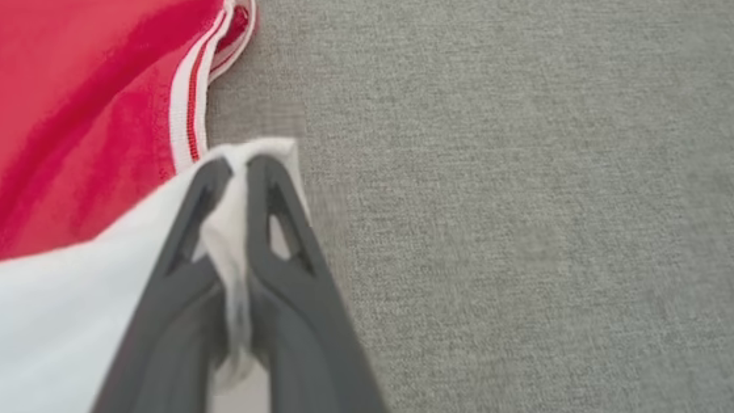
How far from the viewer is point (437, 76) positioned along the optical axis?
0.247 meters

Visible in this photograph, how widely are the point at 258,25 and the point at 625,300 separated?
0.524 ft

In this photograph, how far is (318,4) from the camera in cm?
25.8

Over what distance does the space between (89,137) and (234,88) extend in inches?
2.17

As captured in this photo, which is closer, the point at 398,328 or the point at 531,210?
the point at 398,328

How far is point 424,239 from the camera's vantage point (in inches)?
8.37

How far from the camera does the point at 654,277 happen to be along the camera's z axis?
0.221m

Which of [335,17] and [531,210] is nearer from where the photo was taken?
[531,210]

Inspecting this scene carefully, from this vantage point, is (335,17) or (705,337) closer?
(705,337)

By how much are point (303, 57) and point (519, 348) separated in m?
0.126

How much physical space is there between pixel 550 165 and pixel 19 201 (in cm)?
17.9

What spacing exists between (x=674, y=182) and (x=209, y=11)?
0.176 meters

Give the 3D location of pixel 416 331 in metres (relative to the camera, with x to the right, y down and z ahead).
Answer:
(0.014, 0.036, 0.198)

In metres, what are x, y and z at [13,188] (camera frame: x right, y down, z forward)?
(-0.112, -0.006, 0.191)

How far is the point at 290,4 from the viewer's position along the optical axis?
256 millimetres

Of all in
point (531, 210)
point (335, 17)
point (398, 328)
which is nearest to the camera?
point (398, 328)

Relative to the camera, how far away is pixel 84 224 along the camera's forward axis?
188 mm

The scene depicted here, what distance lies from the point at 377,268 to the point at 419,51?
0.307ft

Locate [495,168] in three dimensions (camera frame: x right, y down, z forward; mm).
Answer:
(44, -14, 231)

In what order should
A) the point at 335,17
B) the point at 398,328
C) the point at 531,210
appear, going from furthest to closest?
1. the point at 335,17
2. the point at 531,210
3. the point at 398,328

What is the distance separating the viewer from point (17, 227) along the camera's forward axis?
0.617 ft

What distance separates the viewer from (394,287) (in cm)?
20.3

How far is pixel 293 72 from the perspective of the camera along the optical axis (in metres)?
0.238
